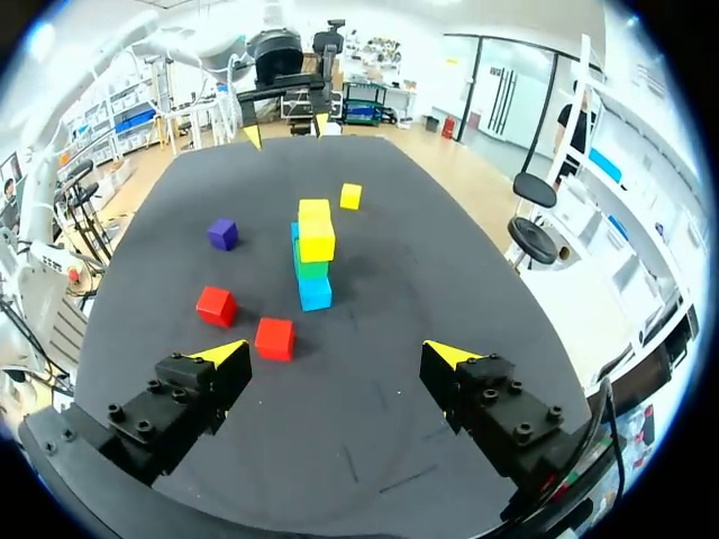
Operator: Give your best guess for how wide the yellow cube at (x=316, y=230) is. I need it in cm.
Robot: 3 centimeters
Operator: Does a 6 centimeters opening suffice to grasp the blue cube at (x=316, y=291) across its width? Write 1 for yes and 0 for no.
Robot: 1
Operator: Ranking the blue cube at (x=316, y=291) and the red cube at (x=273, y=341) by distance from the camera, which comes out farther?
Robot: the blue cube
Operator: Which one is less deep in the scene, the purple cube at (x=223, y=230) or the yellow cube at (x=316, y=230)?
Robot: the yellow cube
